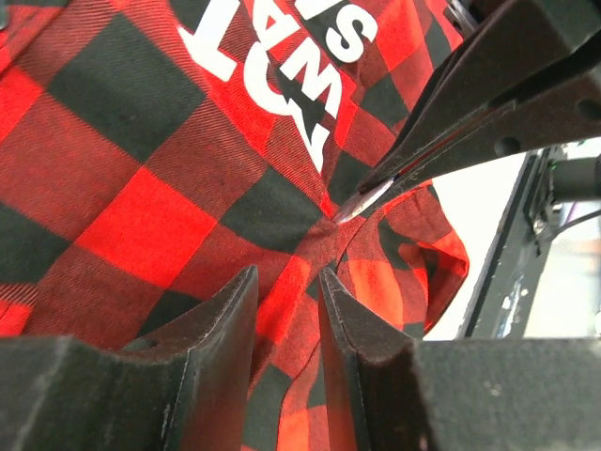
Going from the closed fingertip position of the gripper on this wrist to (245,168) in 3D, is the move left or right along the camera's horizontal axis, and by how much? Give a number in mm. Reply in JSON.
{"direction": "left", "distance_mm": 19}

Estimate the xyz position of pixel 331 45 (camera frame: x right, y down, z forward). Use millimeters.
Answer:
(17, -112, 222)

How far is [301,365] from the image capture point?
178 millimetres

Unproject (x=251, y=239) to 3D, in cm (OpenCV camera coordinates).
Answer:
(-2.4, 0.4, 17.1)

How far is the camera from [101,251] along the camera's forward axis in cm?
13.4

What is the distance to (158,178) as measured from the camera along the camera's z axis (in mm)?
149

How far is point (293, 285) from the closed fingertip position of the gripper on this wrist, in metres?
0.026

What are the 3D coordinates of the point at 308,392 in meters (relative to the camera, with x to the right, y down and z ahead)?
(0.003, 0.081, 0.183)

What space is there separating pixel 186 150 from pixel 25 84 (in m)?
0.056

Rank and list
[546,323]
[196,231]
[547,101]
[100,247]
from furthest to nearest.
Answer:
1. [546,323]
2. [196,231]
3. [100,247]
4. [547,101]

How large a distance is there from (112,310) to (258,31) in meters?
0.150

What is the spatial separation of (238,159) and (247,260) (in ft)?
0.150

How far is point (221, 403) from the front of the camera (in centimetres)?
8.4

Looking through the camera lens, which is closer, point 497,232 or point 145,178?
point 145,178

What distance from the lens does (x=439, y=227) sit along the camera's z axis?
253 millimetres

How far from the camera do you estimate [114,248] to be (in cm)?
13.7

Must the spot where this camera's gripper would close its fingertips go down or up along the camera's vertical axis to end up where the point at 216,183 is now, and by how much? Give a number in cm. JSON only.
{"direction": "up", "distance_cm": 3.9}

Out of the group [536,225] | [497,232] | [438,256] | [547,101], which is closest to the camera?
[547,101]

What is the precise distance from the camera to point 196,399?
0.215 ft

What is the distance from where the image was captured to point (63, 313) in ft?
0.405

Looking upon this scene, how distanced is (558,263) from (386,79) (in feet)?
1.688

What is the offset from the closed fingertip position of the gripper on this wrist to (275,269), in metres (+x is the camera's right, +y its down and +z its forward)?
(-0.006, 0.000, 0.023)

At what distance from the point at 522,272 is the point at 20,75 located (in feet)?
1.746

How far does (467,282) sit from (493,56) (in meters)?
0.301

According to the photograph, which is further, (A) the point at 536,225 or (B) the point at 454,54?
(A) the point at 536,225

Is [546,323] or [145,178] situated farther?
[546,323]

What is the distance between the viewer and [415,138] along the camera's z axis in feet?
0.517
